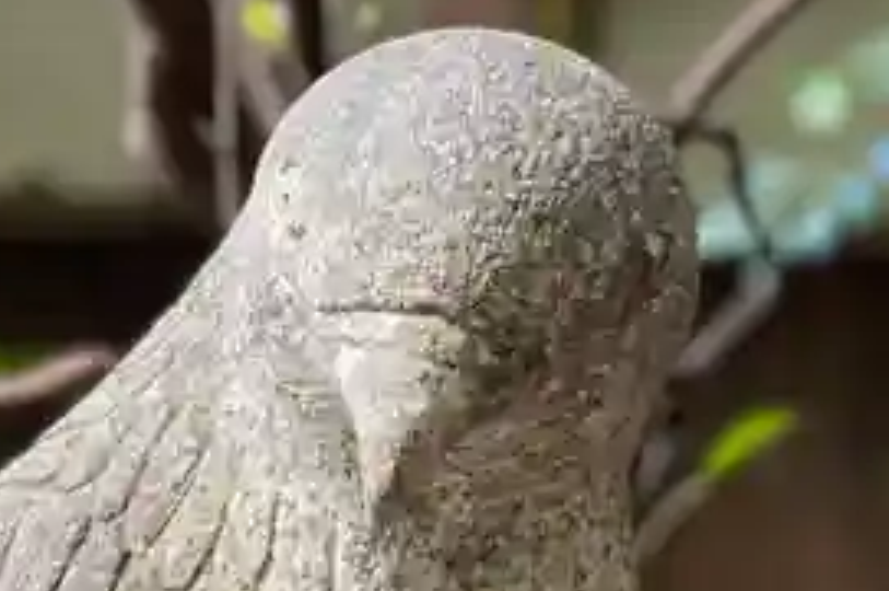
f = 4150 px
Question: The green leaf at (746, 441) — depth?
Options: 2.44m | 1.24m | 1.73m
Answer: 1.73m

